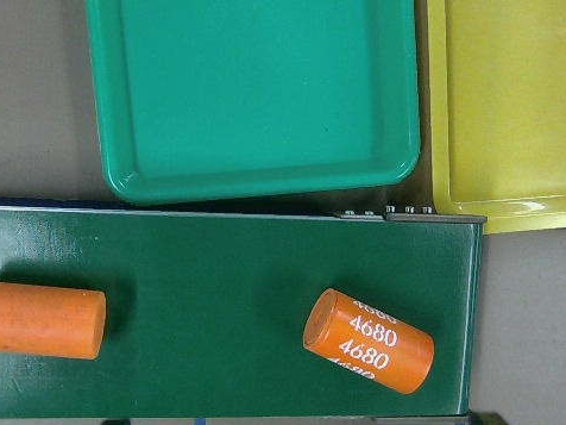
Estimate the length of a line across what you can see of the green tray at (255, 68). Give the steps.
Physical size ≈ 24.9 cm
Opposite edges: (94, 74), (415, 57)
Apparent size = √((415 - 94)² + (74 - 57)²) = 321 px
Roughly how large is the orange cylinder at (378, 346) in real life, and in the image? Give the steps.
Physical size ≈ 9.3 cm
Opposite edges: (309, 314), (428, 369)
Apparent size = √((428 - 309)² + (369 - 314)²) = 131 px
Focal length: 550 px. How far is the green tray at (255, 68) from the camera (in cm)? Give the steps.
Distance = focal length · physical size / apparent size = 550 · 24.9 / 321 = 42.7 cm
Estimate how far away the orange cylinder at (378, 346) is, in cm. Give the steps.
Distance = focal length · physical size / apparent size = 550 · 9.3 / 131 = 39.0 cm
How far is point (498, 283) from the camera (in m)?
0.494
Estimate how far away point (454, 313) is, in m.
0.422
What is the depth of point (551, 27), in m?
0.470
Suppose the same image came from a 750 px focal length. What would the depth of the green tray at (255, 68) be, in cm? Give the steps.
Distance = focal length · physical size / apparent size = 750 · 24.9 / 321 = 58.2 cm
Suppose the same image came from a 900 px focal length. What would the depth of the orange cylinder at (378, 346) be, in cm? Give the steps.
Distance = focal length · physical size / apparent size = 900 · 9.3 / 131 = 63.9 cm
